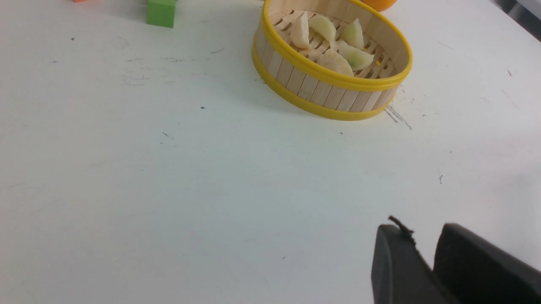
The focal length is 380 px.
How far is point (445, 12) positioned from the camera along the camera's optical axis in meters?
0.859

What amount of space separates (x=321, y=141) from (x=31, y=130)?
307 millimetres

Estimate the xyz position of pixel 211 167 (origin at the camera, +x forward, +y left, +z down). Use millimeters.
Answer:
(394, 64, 12)

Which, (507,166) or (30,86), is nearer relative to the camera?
(30,86)

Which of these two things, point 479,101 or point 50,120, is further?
point 479,101

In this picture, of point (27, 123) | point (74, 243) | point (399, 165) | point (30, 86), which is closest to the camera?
point (74, 243)

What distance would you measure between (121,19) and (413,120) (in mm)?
426

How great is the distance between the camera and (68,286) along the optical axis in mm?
286

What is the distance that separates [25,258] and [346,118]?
37.9cm

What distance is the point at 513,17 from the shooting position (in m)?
1.038

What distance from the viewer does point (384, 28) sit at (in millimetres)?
588

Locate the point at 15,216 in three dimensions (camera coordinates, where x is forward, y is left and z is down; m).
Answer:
(0.308, 0.207, 0.048)

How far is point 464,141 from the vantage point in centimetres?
55.3

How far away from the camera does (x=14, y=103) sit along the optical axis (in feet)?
1.244

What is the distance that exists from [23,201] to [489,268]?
0.344m

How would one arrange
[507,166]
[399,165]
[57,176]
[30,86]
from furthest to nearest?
1. [507,166]
2. [399,165]
3. [30,86]
4. [57,176]

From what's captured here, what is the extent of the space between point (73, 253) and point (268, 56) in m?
0.319

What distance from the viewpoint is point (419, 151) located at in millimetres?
509

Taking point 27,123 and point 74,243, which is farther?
point 27,123

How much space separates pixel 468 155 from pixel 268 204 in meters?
0.318

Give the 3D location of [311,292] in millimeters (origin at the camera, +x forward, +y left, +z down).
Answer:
(336, -34, 120)

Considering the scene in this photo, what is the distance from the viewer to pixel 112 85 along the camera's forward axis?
0.431 m

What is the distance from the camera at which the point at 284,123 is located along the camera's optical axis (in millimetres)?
470
